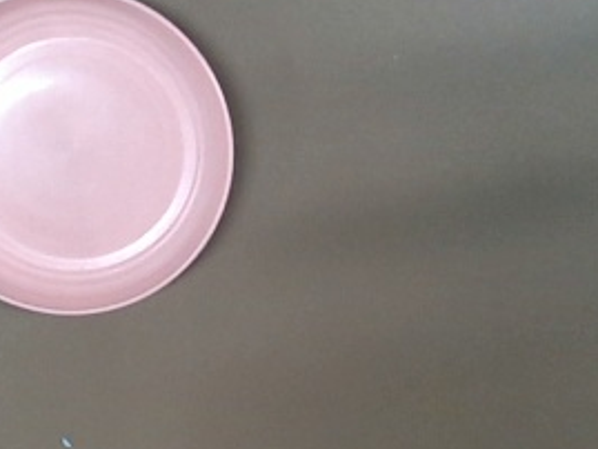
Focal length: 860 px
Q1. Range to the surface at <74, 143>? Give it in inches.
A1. about 20.7 inches

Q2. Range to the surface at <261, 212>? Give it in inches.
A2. about 21.9 inches

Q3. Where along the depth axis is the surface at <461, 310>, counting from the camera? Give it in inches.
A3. about 23.3 inches

